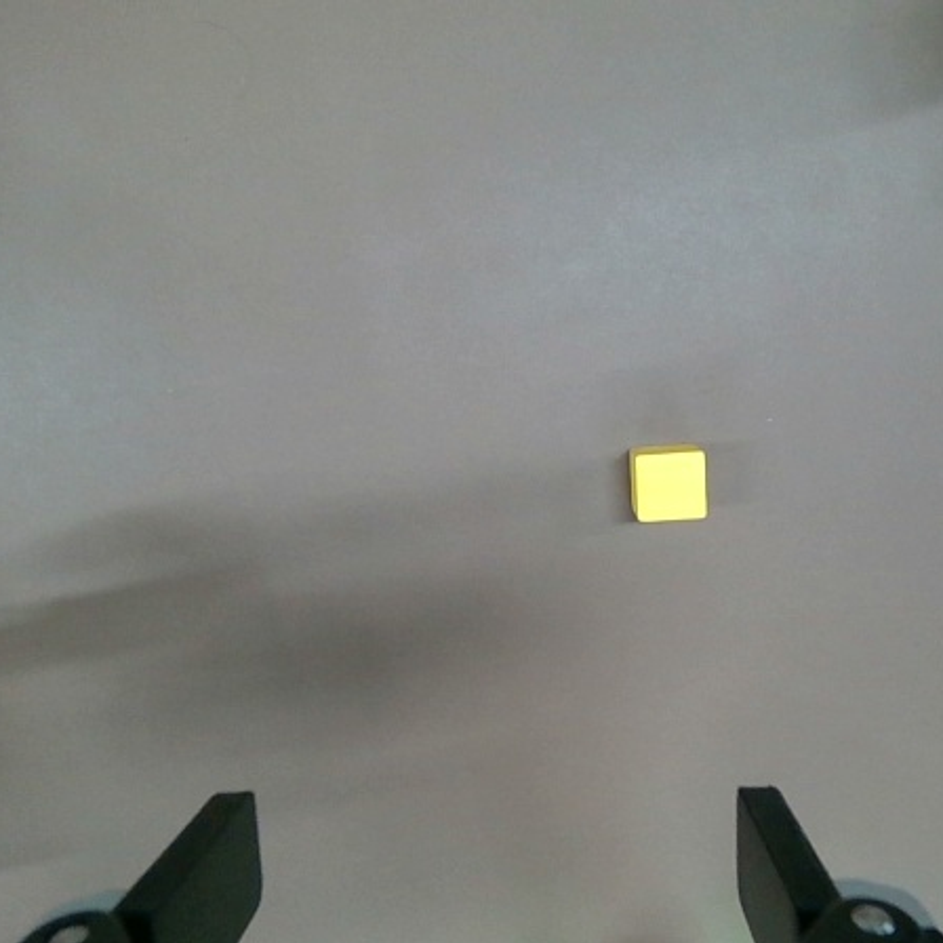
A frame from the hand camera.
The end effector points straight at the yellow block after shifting 9.8 cm right and 2.9 cm up.
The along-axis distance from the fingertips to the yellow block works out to 42.8 cm.
